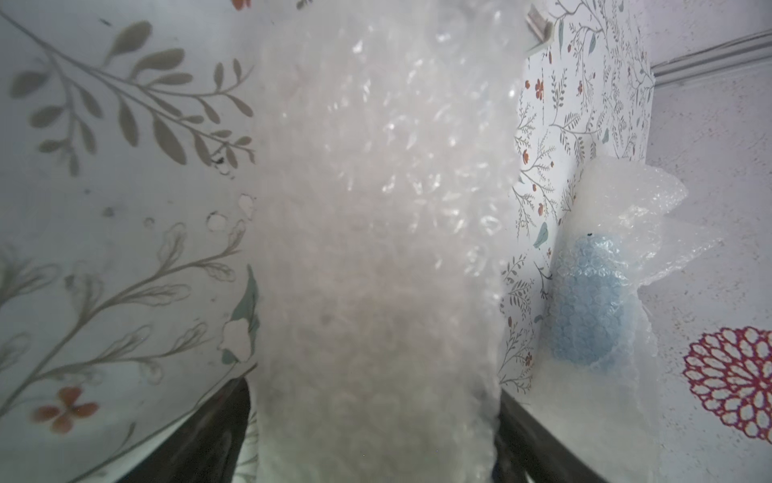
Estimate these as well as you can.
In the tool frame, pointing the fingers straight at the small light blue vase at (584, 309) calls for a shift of 20.4 centimetres to the right and 8.2 centimetres down.
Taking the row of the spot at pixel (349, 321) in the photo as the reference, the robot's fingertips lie below it.
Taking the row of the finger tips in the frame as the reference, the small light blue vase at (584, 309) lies above it.
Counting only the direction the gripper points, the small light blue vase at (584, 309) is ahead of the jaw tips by 13.6 centimetres.
